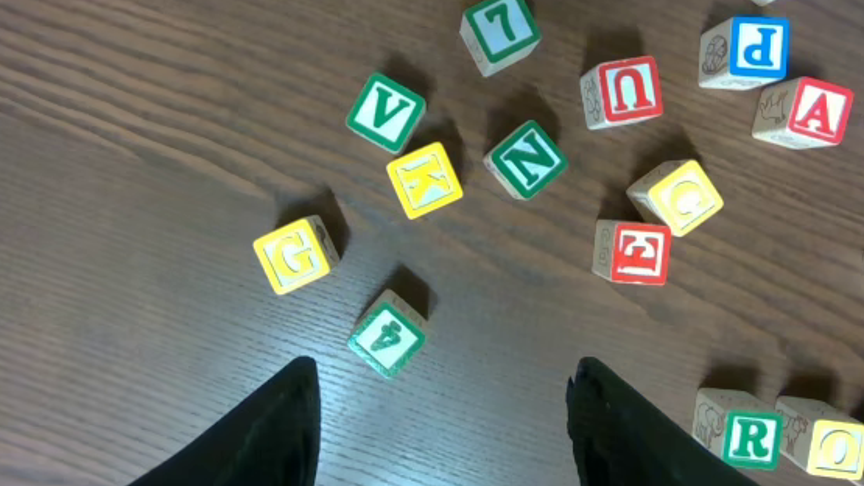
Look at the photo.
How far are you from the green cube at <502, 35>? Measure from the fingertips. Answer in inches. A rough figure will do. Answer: 8 in away.
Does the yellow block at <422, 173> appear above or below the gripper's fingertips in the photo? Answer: In the photo, the yellow block at <422, 173> is above the gripper's fingertips.
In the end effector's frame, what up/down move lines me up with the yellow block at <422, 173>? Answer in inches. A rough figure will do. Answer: It's 1 in down in the gripper's frame.
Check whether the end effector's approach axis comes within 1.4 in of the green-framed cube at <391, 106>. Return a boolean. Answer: True
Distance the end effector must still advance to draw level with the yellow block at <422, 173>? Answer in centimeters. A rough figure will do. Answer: 16 cm in the pointing direction.
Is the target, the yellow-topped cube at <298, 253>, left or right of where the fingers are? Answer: Should be left.
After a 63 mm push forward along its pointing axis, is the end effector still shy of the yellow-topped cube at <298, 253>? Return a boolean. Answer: True
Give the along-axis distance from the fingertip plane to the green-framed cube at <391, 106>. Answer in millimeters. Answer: About 174 mm, forward only.
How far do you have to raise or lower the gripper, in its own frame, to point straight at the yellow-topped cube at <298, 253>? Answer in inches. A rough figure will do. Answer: The gripper should go 2 in down.
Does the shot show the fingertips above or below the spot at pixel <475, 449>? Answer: The fingertips appear above the spot at pixel <475, 449> in the shot.
